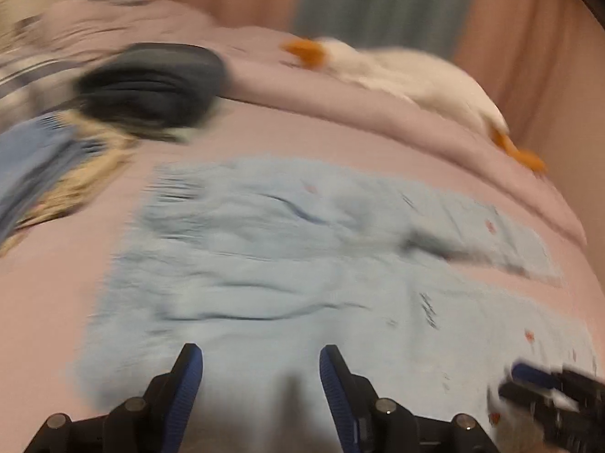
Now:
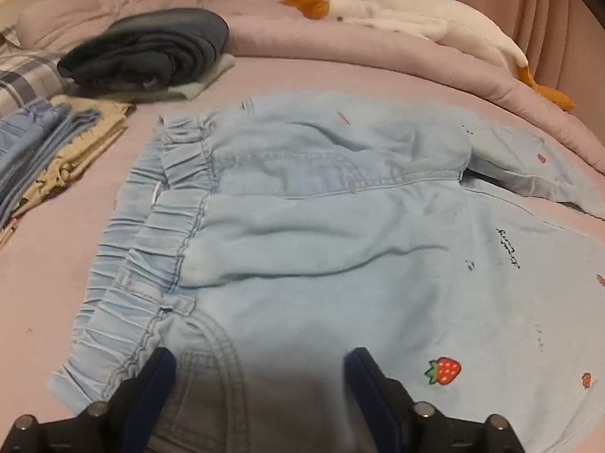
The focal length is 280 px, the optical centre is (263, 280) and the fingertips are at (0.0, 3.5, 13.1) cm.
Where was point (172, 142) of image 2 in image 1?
[170, 195]
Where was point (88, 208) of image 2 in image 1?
[92, 237]
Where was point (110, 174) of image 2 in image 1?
[113, 209]
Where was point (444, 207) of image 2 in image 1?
[374, 276]
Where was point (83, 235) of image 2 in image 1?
[89, 263]
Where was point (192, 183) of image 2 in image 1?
[183, 236]
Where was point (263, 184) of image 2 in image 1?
[238, 245]
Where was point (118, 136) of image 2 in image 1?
[121, 170]
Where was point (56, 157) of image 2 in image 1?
[63, 181]
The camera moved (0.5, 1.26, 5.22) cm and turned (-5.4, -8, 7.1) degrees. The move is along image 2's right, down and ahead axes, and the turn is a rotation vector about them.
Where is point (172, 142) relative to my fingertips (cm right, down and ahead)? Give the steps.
Same point in image 1: (170, 195)
Lens distortion: too large to triangulate
Estimated depth ≈ 17.0 cm
Right of the camera ≈ -6.3 cm
Down from the camera ≈ -9.6 cm
From the fingertips = (right, down, depth) − fingertips = (-6.3, -9.6, 17.0) − (0.0, 3.5, 13.1) = (-6.3, -13.1, 3.9) cm
Would the fingertips close on that exact spot? no
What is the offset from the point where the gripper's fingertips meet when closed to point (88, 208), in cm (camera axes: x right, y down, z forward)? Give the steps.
Same point in image 1: (92, 237)
Lens distortion: large, but it mostly cancels out here
Without the rotation = (92, 237) rotated by (5.4, 8, -7.1) degrees = (134, 232)
Parallax in x = 134 − 88 = 46 px
Pixels from centre = 134 − 263 = -129 px
Depth = (focal length × move right − pixels from centre × move ahead) ÷ parallax = (280 × 0.5 − (-129) × 5.22) ÷ 46 = (140 − (-673.38)) ÷ 46 = 813.38 ÷ 46 = 17.7 cm
Right of the camera ≈ -13.3 cm
Down from the camera ≈ -5.5 cm
From the fingertips = (right, down, depth) − fingertips = (-13.3, -5.5, 17.7) − (0.0, 3.5, 13.1) = (-13.3, -9.0, 4.6) cm
Would the fingertips close on that exact spot? no
